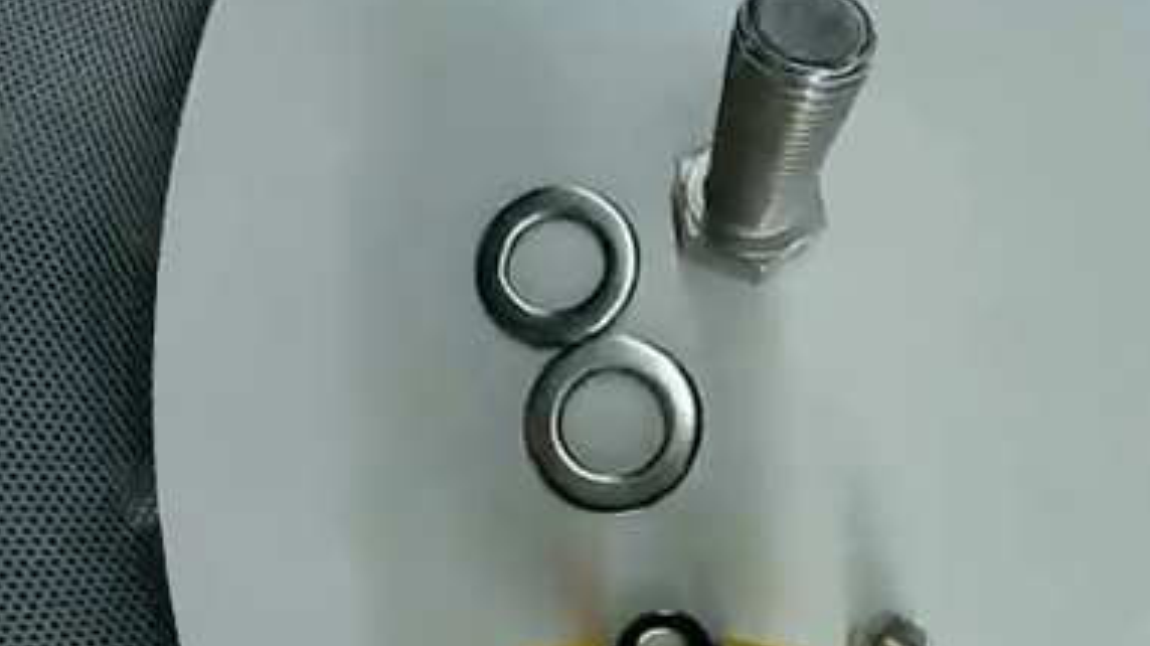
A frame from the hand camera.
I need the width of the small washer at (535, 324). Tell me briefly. I'd say 0.036 metres.
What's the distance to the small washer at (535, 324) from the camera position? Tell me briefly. Around 0.134 metres.
